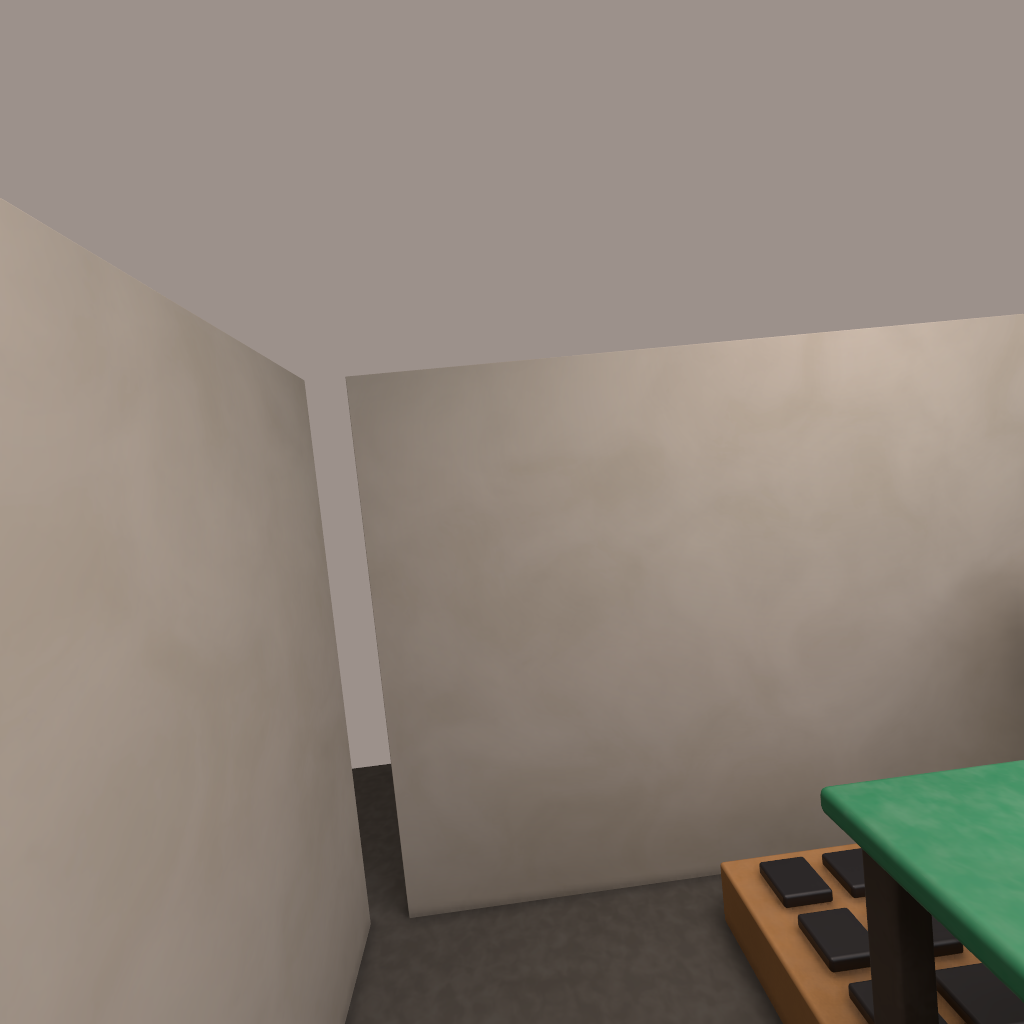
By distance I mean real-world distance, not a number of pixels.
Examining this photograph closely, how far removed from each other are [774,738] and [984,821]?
96.0 centimetres

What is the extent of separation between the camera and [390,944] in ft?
5.184

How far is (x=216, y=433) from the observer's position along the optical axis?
39.90 inches

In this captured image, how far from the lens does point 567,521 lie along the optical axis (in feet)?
5.378

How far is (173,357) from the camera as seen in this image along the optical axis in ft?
2.933

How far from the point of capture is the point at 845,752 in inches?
67.75

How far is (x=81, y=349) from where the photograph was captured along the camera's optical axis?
68.4 cm

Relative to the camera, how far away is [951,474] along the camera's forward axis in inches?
66.84

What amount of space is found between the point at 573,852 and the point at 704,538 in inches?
42.64

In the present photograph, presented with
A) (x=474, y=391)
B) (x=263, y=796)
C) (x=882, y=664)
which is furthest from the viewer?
(x=882, y=664)

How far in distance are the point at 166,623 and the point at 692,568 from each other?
4.571 ft

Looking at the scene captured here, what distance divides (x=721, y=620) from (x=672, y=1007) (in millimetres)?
993

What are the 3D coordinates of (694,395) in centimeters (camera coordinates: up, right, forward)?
(36.2, 56.6, 164.3)

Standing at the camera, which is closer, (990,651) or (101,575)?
(101,575)

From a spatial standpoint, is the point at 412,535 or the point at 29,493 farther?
the point at 412,535

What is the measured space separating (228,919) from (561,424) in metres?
1.356

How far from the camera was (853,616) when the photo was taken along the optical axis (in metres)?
1.702

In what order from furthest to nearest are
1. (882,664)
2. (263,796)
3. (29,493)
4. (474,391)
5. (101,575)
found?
(882,664), (474,391), (263,796), (101,575), (29,493)

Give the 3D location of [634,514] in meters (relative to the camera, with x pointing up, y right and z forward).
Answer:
(-0.008, 0.382, 1.649)

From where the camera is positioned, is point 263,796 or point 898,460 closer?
point 263,796

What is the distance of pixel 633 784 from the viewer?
1688 millimetres

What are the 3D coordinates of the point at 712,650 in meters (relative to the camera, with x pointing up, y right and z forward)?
(-0.440, 0.637, 1.682)

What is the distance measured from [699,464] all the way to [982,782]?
39.21 inches
